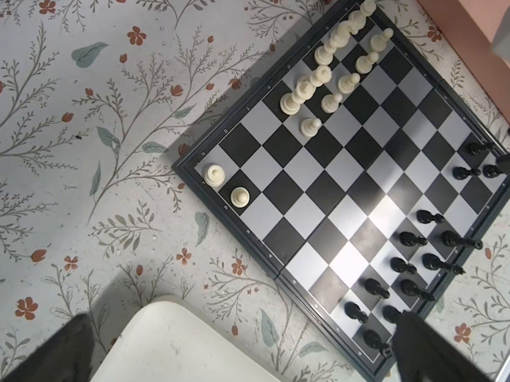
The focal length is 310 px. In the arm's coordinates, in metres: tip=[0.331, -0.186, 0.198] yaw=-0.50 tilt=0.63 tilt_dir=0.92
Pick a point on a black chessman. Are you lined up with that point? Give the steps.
Black chessman: pixel (433, 262)
Where the gripper would land if it went straight down: (216, 250)
Error right in the image ≈ 0.194 m
Error up in the image ≈ -0.010 m
Image right, in the arm's axes = (cos(yaw), sin(yaw)) = (cos(-0.50), sin(-0.50)) = (0.878, -0.479)
Image up, in the arm's axes = (-sin(yaw), cos(yaw)) = (0.479, 0.878)
Move = error right * image right + error up * image up = 0.194 * (0.878, -0.479) + (-0.010) * (0.479, 0.878) = (0.166, -0.102) m
Goal = tip + move = (0.331, -0.186) + (0.166, -0.102) = (0.497, -0.288) m
Distance to move = sqrt(0.166^2 + (-0.102)^2) = 0.195 m
Lined up (within 0.02 m)? 0.195 >= 0.02, so no
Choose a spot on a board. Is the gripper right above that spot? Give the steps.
Board: pixel (339, 188)
Where the gripper would land if it went straight down: (216, 250)
Error right in the image ≈ 0.110 m
Error up in the image ≈ 0.052 m
Image right, in the arm's axes = (cos(yaw), sin(yaw)) = (cos(-0.50), sin(-0.50)) = (0.878, -0.479)
Image up, in the arm's axes = (-sin(yaw), cos(yaw)) = (0.479, 0.878)
Move = error right * image right + error up * image up = 0.110 * (0.878, -0.479) + 0.052 * (0.479, 0.878) = (0.121, -0.007) m
Goal = tip + move = (0.331, -0.186) + (0.121, -0.007) = (0.452, -0.193) m
Distance to move = sqrt(0.121^2 + (-0.007)^2) = 0.121 m
Lined up (within 0.02 m)? 0.121 >= 0.02, so no
